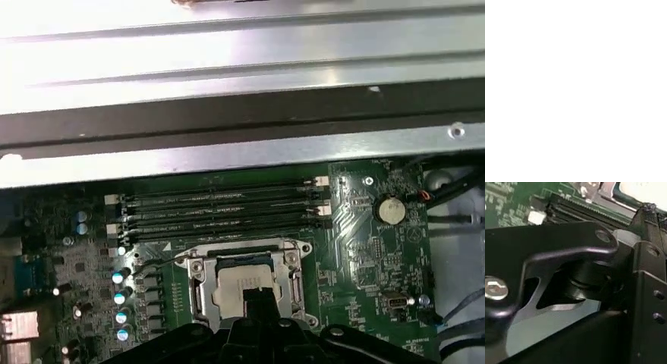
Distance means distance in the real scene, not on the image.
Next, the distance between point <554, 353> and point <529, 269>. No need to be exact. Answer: 27 millimetres
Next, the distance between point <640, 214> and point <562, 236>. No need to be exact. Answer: 63 millimetres
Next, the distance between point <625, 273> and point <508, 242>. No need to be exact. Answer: 41 millimetres
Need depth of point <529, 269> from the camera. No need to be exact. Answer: 89 millimetres
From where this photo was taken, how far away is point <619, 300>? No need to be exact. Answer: 101 millimetres
